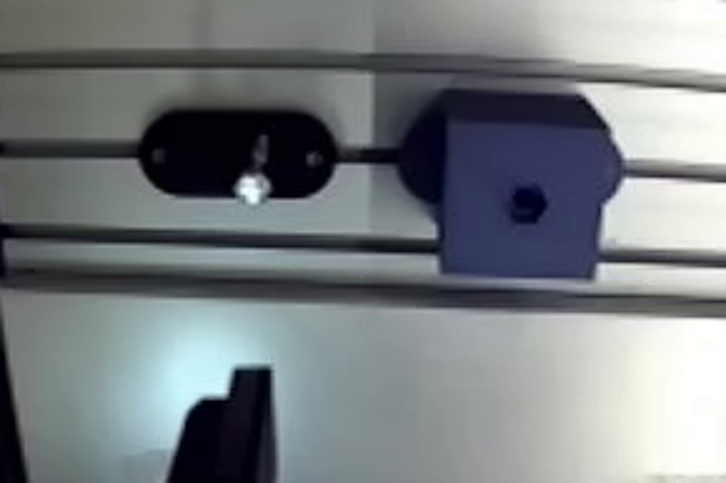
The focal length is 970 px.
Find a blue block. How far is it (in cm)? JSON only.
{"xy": [516, 251], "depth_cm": 44.4}
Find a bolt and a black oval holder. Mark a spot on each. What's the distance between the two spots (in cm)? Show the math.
Bolt: at (254, 181), depth ≈ 46.0 cm
Black oval holder: at (191, 151), depth ≈ 49.1 cm
Difference in the image plane ≈ 4.0 cm
Depth difference = 49.1 - 46.0 = 3.1 cm
Straight-line distance = √(difference in the image plane² + depth difference²) = √(4.0² + 3.1²) = 5.1 cm
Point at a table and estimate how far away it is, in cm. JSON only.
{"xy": [587, 384], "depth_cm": 53.7}
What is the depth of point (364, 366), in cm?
54.0
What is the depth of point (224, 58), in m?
0.49
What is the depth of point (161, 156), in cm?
49.5
